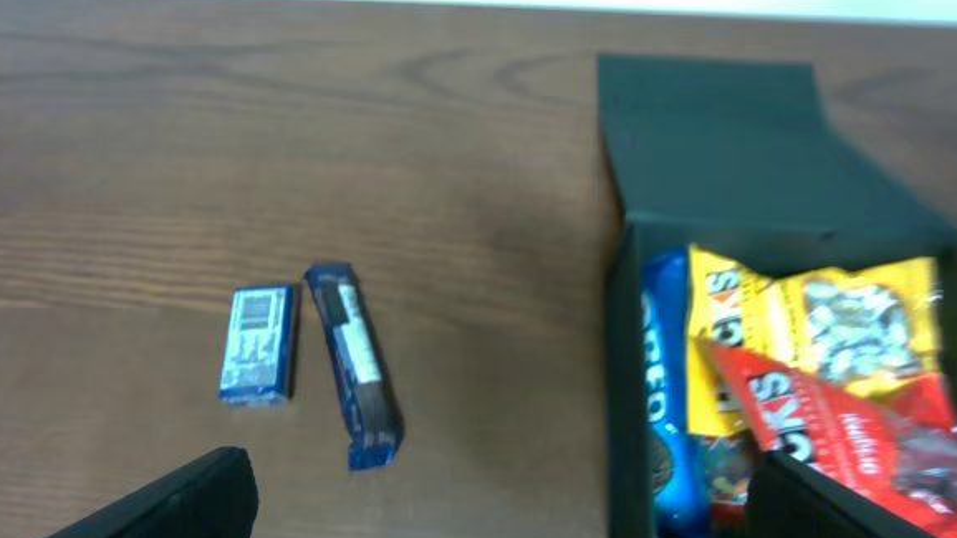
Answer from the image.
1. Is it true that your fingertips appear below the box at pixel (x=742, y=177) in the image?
Yes.
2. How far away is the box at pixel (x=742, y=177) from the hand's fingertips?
The box at pixel (x=742, y=177) is 33.8 centimeters away.
